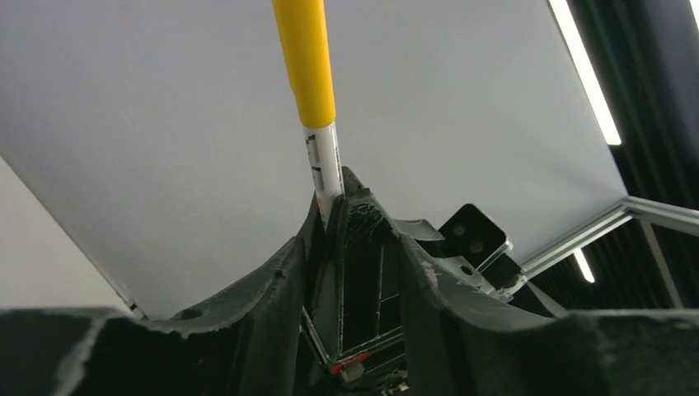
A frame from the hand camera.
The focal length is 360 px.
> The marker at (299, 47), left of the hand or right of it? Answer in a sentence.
To grasp the marker at (299, 47), the jaws have to slide left.
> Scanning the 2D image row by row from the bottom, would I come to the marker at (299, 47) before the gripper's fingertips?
No.
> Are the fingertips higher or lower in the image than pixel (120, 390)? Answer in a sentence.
In the image, the fingertips appear higher than pixel (120, 390).
